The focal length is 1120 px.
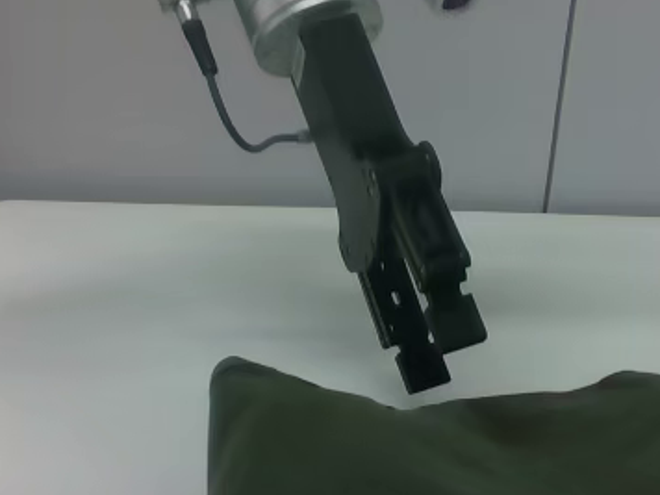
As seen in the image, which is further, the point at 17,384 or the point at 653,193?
the point at 653,193

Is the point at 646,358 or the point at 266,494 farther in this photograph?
the point at 646,358

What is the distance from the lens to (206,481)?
42.7 centimetres

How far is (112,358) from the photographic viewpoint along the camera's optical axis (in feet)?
1.75

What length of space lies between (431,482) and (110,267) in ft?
0.96

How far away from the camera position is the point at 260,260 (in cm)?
66.7

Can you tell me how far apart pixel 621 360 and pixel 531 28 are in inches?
11.13

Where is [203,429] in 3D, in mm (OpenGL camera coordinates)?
(-54, -77, -478)

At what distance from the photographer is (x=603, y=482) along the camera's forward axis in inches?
17.00

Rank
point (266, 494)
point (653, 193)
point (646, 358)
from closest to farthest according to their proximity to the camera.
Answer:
point (266, 494) → point (646, 358) → point (653, 193)

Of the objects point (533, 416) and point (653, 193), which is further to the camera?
point (653, 193)

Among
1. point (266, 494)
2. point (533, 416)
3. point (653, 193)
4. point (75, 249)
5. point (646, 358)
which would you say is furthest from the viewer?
point (653, 193)

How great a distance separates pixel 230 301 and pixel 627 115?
337mm

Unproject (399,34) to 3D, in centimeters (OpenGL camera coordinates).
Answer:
(4.6, 14.0, -75.2)

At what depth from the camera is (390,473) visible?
414 millimetres

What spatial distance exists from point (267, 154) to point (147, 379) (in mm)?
286

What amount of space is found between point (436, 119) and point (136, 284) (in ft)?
0.85

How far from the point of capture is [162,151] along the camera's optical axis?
0.77m

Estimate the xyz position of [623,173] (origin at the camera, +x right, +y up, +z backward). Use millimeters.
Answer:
(210, 53, -798)

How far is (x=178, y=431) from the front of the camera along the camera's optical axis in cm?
47.4

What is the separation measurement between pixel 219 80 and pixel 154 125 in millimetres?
52

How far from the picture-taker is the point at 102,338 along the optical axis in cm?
55.6

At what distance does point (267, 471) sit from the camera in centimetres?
41.4
